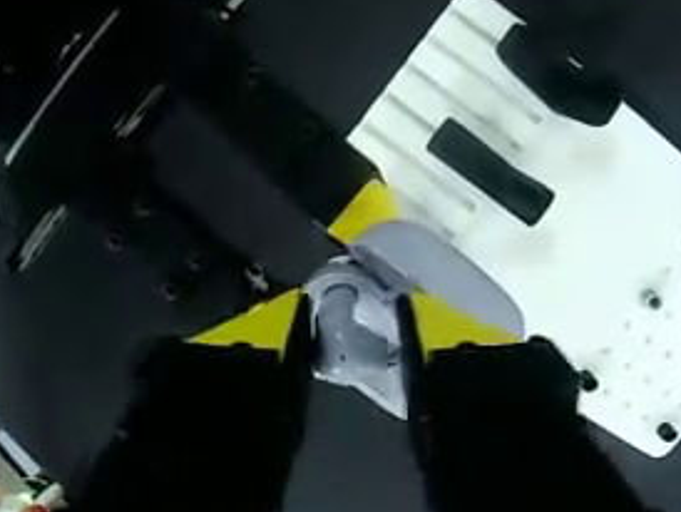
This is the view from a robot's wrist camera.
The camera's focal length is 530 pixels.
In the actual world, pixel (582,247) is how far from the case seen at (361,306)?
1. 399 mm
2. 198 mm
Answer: 2.
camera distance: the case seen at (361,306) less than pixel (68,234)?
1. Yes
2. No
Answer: 1.
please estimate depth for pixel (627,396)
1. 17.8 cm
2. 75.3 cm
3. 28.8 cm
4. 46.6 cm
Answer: 3.
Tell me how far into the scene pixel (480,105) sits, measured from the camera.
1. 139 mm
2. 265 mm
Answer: 2.
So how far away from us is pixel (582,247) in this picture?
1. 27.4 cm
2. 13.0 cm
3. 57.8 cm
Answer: 1.
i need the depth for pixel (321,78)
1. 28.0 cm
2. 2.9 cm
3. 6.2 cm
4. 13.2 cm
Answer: 1.
